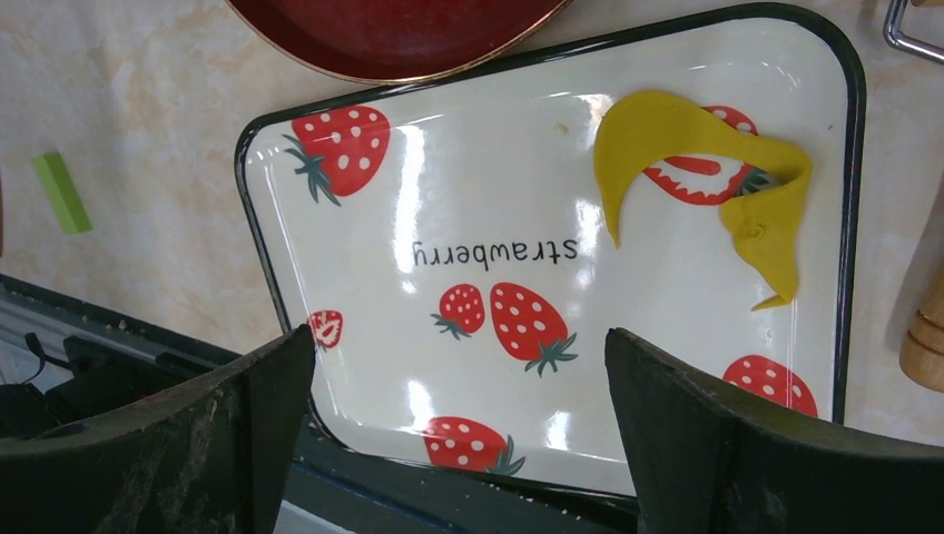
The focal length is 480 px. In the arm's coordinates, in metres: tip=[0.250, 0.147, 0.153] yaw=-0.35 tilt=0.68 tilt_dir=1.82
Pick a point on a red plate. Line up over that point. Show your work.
Red plate: at (379, 41)
Where the gripper would land: (565, 236)
Error right in the image ≈ -0.112 m
Error up in the image ≈ 0.104 m
Image right, in the arm's axes = (cos(yaw), sin(yaw)) = (cos(-0.35), sin(-0.35)) = (0.939, -0.343)
Image up, in the arm's axes = (-sin(yaw), cos(yaw)) = (0.343, 0.939)
Move = error right × image right + error up × image up = -0.112 × (0.939, -0.343) + 0.104 × (0.343, 0.939) = (-0.069, 0.136) m
Target = tip + move = (0.250, 0.147) + (-0.069, 0.136) = (0.181, 0.283) m
Length of the move = √((-0.069)² + 0.136²) = 0.153 m
Lined up to begin with (within 0.02 m)? 0.153 ≥ 0.02, so no
